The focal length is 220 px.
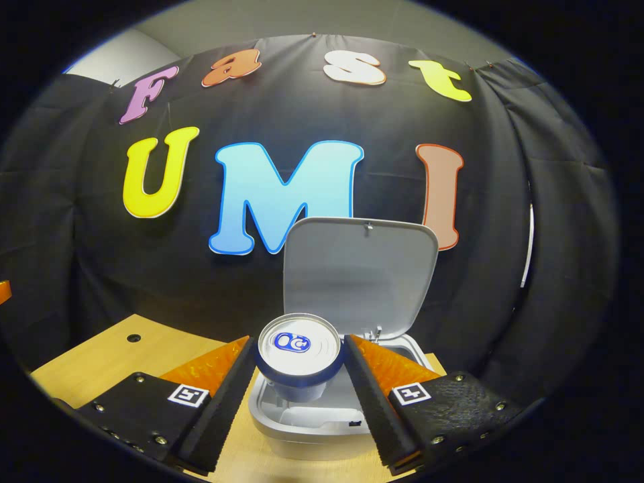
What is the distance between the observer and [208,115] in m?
0.454

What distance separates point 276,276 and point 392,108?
599 mm

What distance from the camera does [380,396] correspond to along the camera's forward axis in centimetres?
6.5

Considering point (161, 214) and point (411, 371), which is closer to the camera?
point (411, 371)

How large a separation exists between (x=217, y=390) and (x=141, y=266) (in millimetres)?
691

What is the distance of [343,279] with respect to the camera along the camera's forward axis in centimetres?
26.3

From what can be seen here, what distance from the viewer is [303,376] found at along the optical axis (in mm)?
99

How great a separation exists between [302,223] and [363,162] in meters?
0.314

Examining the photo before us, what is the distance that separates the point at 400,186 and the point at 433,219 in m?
0.125

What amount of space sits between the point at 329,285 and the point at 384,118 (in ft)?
1.624

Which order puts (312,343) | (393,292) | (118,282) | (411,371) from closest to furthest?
(411,371)
(312,343)
(393,292)
(118,282)

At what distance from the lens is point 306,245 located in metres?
0.251

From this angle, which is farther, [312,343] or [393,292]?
[393,292]

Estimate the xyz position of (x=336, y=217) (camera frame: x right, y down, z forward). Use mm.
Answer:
(17, -30, 241)

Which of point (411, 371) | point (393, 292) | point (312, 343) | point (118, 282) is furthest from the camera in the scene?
point (118, 282)

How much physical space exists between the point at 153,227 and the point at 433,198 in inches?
30.53

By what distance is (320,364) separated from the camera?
0.346ft

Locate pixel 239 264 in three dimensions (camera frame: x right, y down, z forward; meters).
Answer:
(-0.201, 0.065, 0.497)

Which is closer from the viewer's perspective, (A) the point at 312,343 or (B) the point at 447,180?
(A) the point at 312,343

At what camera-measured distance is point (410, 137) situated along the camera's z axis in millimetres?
462

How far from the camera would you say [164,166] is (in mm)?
456

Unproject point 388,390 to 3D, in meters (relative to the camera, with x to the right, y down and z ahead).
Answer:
(0.033, 0.074, 0.070)

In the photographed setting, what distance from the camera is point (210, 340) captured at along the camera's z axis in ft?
1.852
